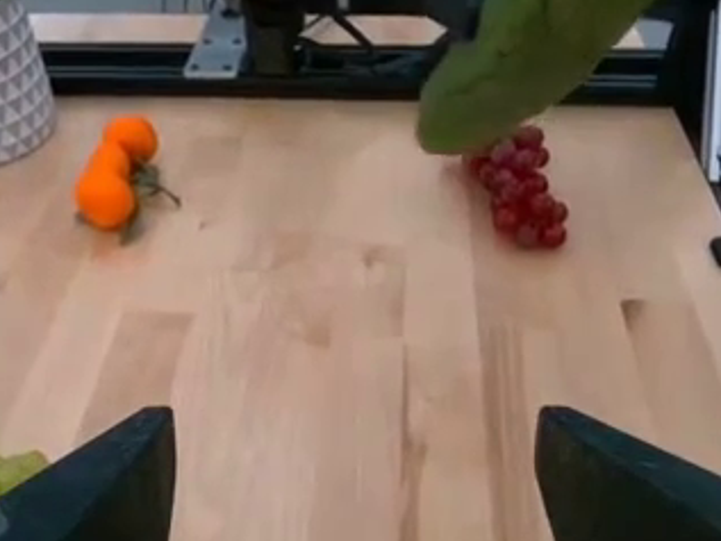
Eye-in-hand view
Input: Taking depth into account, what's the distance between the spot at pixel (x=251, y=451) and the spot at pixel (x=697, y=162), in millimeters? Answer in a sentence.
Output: The spot at pixel (x=697, y=162) lies at a distance from the spot at pixel (x=251, y=451) of about 440 mm.
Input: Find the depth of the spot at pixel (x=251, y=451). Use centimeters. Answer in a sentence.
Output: The spot at pixel (x=251, y=451) is at a depth of 41.1 cm.
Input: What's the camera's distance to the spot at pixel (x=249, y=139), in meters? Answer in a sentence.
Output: In this image, the depth of the spot at pixel (x=249, y=139) is roughly 0.647 m.
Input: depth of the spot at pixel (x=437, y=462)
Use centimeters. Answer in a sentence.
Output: The spot at pixel (x=437, y=462) is at a depth of 40.9 cm.
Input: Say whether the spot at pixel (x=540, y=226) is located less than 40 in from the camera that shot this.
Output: yes
